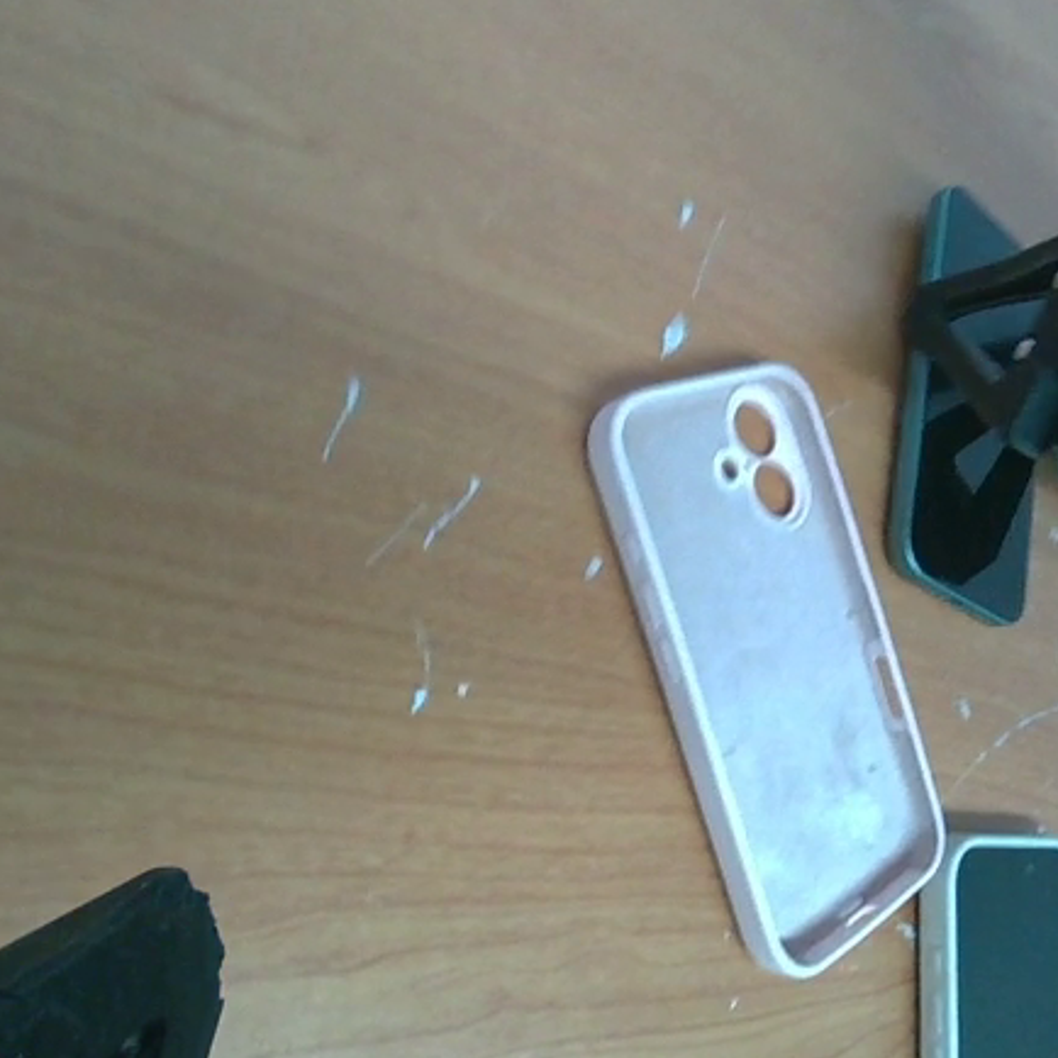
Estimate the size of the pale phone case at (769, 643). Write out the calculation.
Real span ~ 15.2 cm
Edges: (687, 381), (861, 937)
Span in pixels = sqrt((861 - 687)**2 + (937 - 381)**2) = 583 px
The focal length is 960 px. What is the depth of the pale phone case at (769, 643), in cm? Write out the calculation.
Depth = focal length * real span / span in pixels = 960 * 15.2 / 583 = 25.0 cm
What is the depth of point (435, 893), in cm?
19.1
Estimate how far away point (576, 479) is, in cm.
22.9
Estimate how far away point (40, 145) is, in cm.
16.6
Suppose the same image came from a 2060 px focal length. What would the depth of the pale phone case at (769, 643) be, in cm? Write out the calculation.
Depth = focal length * real span / span in pixels = 2060 * 15.2 / 583 = 53.7 cm
